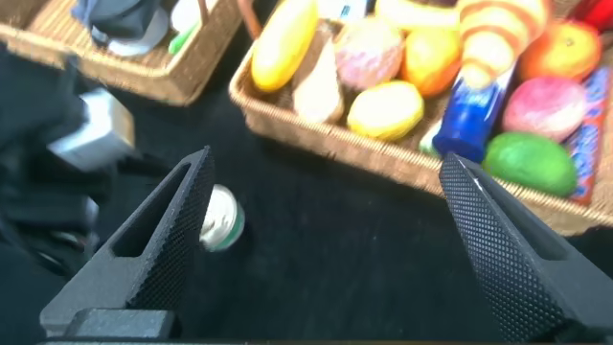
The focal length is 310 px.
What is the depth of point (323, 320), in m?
0.315
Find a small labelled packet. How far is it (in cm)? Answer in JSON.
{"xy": [584, 143], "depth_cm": 31.1}
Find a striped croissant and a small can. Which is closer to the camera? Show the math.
Striped croissant: at (503, 24), depth ≈ 28.1 cm
Small can: at (224, 218), depth ≈ 32.8 cm
Depths: 28.1 < 32.8
Answer: striped croissant
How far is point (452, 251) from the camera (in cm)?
32.3
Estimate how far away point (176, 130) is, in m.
0.425
